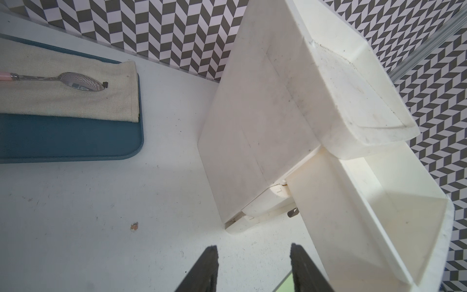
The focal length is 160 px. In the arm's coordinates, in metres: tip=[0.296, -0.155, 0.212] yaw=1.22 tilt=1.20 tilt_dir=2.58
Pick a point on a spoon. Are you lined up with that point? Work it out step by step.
Spoon: at (81, 82)
Spot straight below the gripper: (181, 275)
Offset right in the image ≈ -0.234 m
Offset up in the image ≈ 0.251 m
Image right, in the arm's axes = (cos(yaw), sin(yaw)) = (cos(1.22), sin(1.22)) = (0.344, 0.939)
Image up, in the arm's axes = (-sin(yaw), cos(yaw)) = (-0.939, 0.344)
Move = offset right · image right + offset up · image up = -0.234 · (0.344, 0.939) + 0.251 · (-0.939, 0.344) = (-0.316, -0.133) m
Target = tip + move = (0.296, -0.155) + (-0.316, -0.133) = (-0.020, -0.288) m
Distance to move = √((-0.316)² + (-0.133)²) = 0.343 m
Lined up (within 0.02 m)? 0.343 ≥ 0.02, so no
